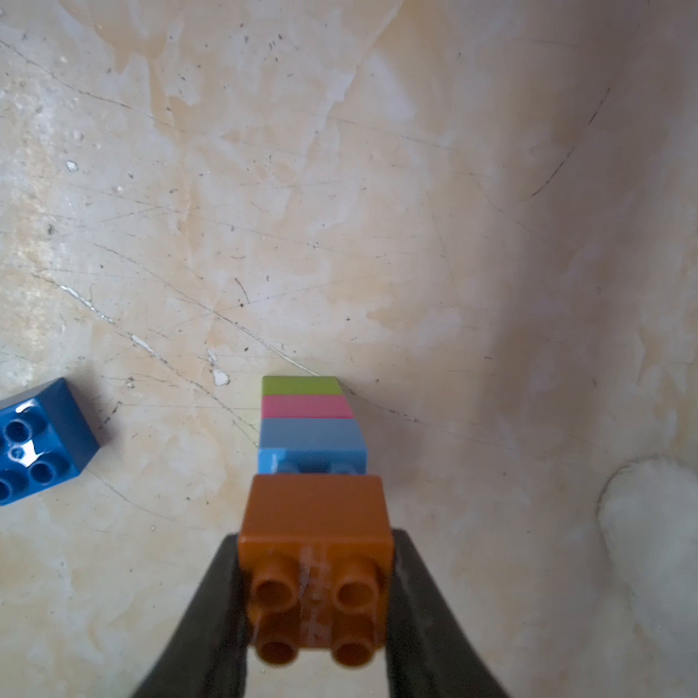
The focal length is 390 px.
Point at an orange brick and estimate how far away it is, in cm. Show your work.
Pixel: (317, 536)
Endpoints: (241, 568), (391, 571)
Size in pixels = √((391 - 241)² + (571 - 568)²) = 150 px
Actual size ≈ 3.1 cm
Depth = focal length · actual size / size in pixels = 390 · 3.1 / 150 = 8.1 cm
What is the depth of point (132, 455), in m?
0.166
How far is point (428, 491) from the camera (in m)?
0.188
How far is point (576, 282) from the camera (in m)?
0.172
